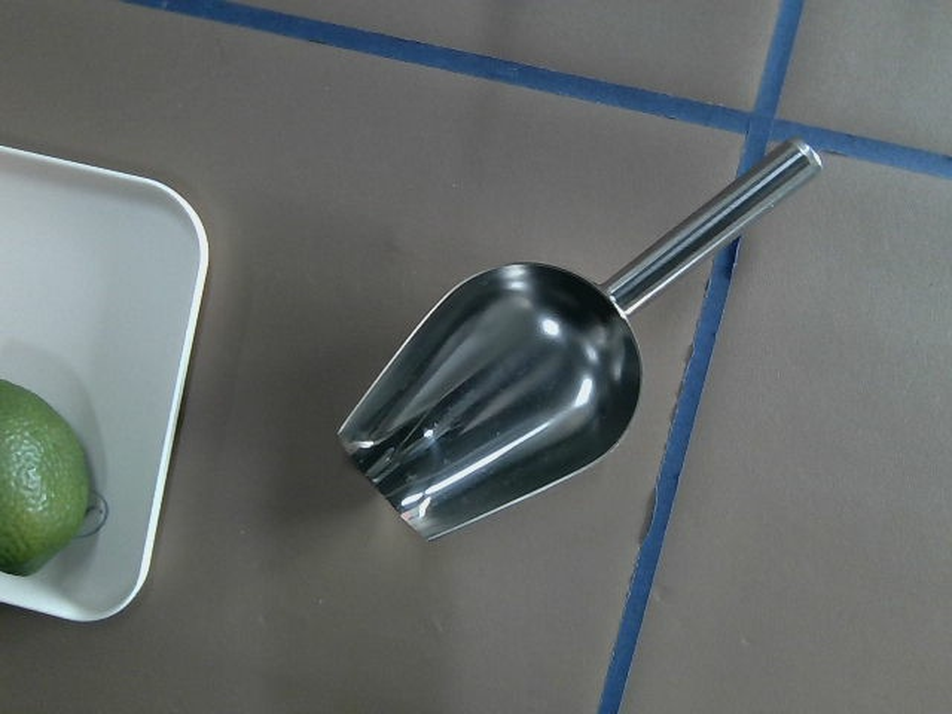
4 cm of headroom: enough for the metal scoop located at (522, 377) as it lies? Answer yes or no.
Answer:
No
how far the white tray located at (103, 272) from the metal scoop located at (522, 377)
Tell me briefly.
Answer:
My estimate is 21.3 cm.
